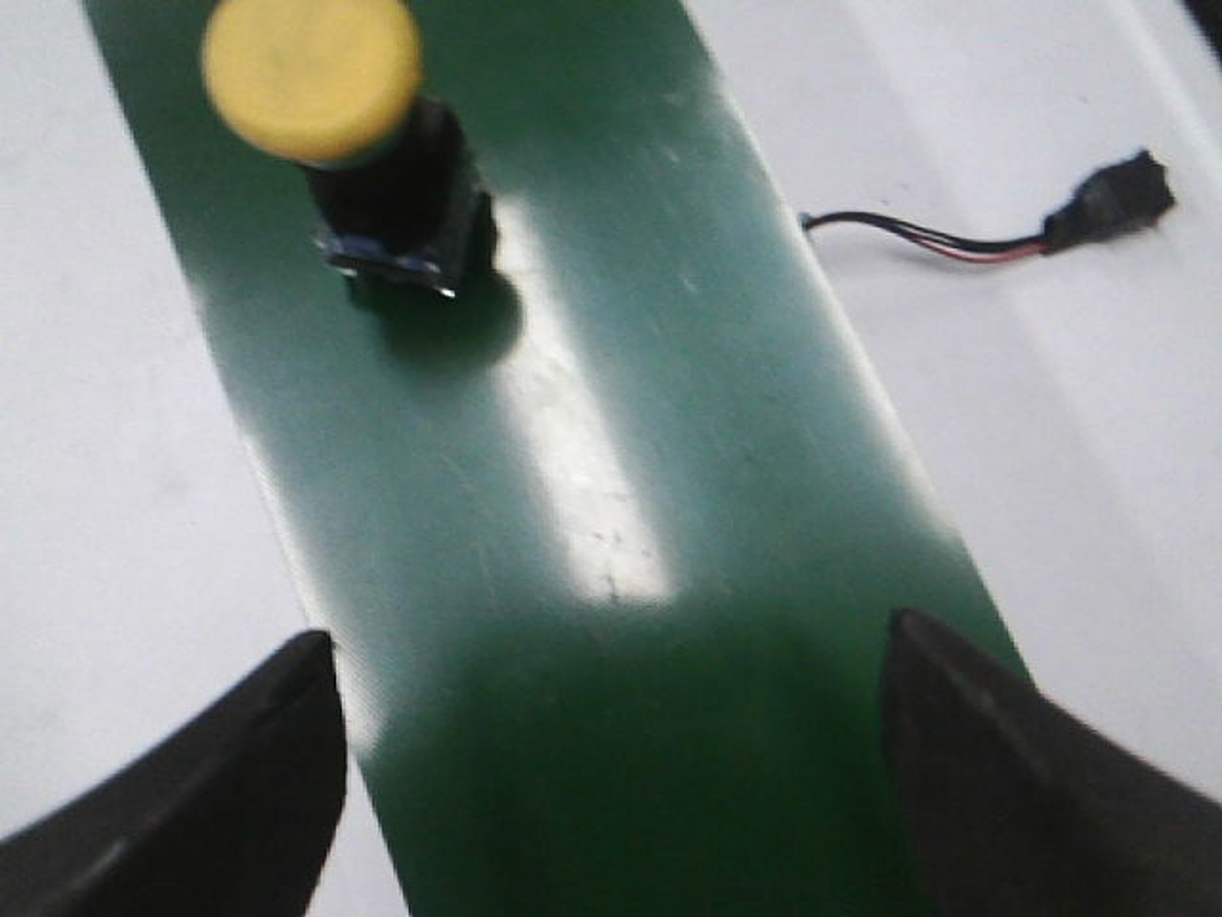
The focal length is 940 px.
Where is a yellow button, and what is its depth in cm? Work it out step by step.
Position in the image: (312, 81)
Edges: (205, 82), (421, 82)
Size in pixels = 421 − 205 = 216 px
Physical size ≈ 3.2 cm
Distance = focal length × physical size ÷ size in pixels = 940 × 3.2 ÷ 216 = 13.9 cm
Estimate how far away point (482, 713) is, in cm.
21.4
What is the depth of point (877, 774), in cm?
20.8
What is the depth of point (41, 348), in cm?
31.1
